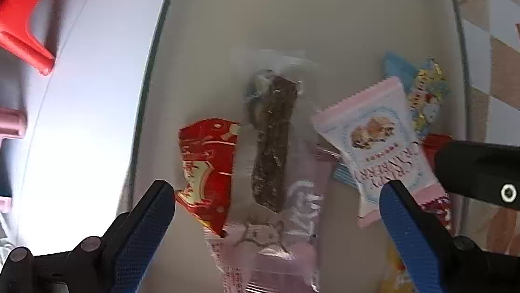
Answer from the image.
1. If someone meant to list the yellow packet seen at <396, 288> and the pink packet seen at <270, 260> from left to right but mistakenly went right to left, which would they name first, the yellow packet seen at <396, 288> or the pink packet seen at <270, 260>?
the yellow packet
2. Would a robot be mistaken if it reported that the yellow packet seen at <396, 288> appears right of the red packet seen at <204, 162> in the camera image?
no
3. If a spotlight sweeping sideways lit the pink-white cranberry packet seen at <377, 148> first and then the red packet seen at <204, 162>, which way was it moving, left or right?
left
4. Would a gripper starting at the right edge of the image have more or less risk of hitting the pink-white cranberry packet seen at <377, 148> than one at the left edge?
more
